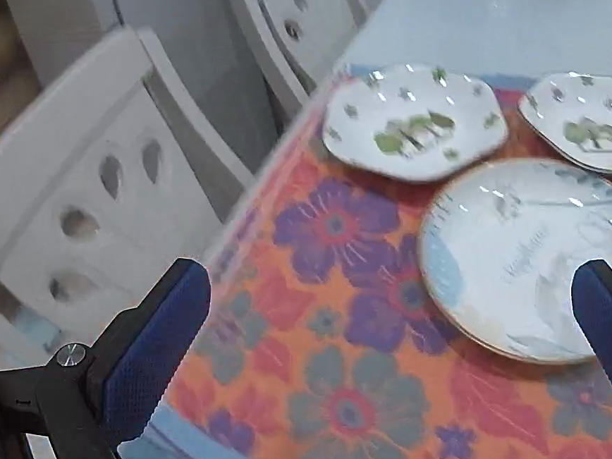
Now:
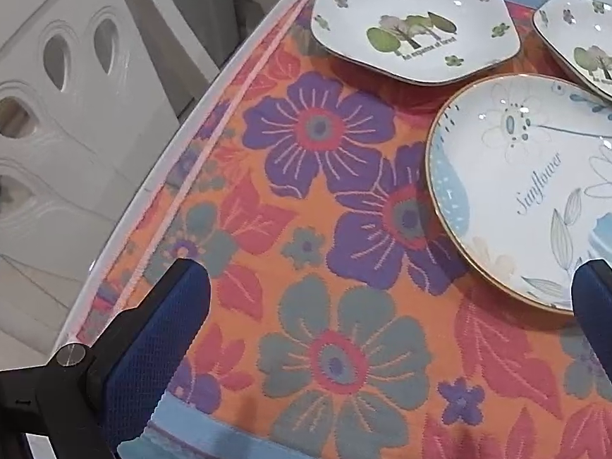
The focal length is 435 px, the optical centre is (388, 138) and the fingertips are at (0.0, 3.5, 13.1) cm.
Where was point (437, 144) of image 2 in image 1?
[430, 231]
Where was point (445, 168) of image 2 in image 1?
[440, 249]
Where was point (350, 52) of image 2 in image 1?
[358, 158]
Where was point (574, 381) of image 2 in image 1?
[561, 421]
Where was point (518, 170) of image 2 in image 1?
[507, 244]
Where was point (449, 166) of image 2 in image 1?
[444, 248]
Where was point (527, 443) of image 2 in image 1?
out of view
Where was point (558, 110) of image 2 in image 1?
[545, 186]
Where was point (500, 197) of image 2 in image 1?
[490, 269]
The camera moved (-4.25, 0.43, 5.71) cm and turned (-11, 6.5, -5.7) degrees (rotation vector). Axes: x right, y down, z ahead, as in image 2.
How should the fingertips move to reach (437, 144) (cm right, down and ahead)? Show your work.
Same point in image 1: (430, 231)
Lens distortion: small
Corrected for the turn = (430, 231) rotated by (11, -6.5, 5.7) degrees = (375, 147)
Parallax in x = 375 - 437 = -62 px
Pixels from centre = 375 - 388 = -13 px
Depth = (focal length × move right - pixels from centre × move ahead) / parallax = (435 × (-4.25) - (-13) × 5.71) / (-62) = (-1848.75 - (-74.23)) / (-62) = -1774.52 / (-62) = 28.6 cm
Right of the camera = (x - centre x) × depth / focal length = (437 - 388) × 28.6 / 435 = 3.2 cm
Down from the camera = (y - centre y) × depth / focal length = (144 - 138) × 28.6 / 435 = 0.4 cm
From the fingertips = (right, down, depth) - fingertips = (3.2, 0.4, 28.6) - (0.0, 3.5, 13.1) = (3.2, -3.1, 15.5) cm
Would the fingertips close on that exact spot? no
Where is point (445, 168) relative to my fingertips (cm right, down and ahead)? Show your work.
Same point in image 1: (440, 249)
Lens distortion: small
Corrected for the turn = (440, 249) rotated by (11, -6.5, 5.7) degrees = (383, 165)
Parallax in x = 383 - 445 = -62 px
Pixels from centre = 383 - 388 = -5 px
Depth = (focal length × move right - pixels from centre × move ahead) / parallax = (435 × (-4.25) - (-5) × 5.71) / (-62) = (-1848.75 - (-28.55)) / (-62) = -1820.2 / (-62) = 29.4 cm
Right of the camera = (x - centre x) × depth / focal length = (445 - 388) × 29.4 / 435 = 3.9 cm
Down from the camera = (y - centre y) × depth / focal length = (168 - 138) × 29.4 / 435 = 2.0 cm
From the fingertips = (right, down, depth) - fingertips = (3.9, 2.0, 29.4) - (0.0, 3.5, 13.1) = (3.9, -1.5, 16.3) cm
Would the fingertips close on that exact spot? no
